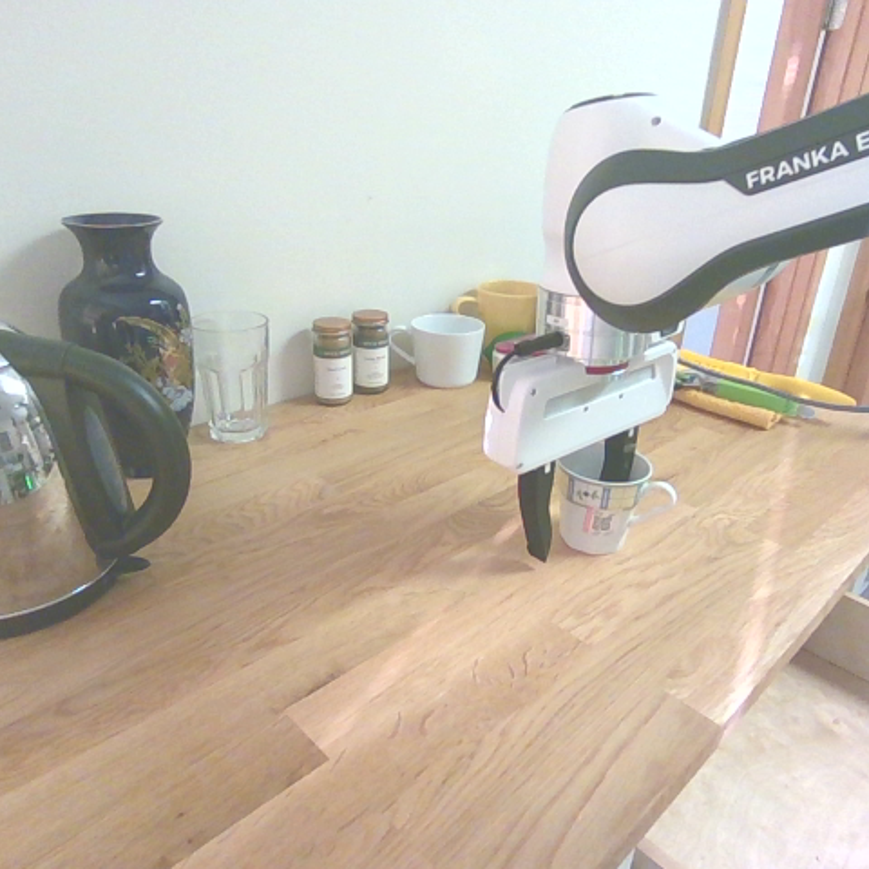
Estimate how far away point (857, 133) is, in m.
0.305
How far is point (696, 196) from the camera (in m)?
0.349
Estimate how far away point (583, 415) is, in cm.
55.0
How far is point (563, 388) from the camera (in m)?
0.528
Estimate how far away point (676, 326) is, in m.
0.567
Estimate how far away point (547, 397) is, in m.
0.520
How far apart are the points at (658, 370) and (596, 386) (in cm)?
7.8
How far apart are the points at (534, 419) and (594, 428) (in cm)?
7.4
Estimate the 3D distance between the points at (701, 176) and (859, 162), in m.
0.068
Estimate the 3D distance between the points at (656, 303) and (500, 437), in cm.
17.2
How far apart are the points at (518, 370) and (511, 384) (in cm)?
1.2
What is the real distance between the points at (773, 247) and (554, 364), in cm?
19.6
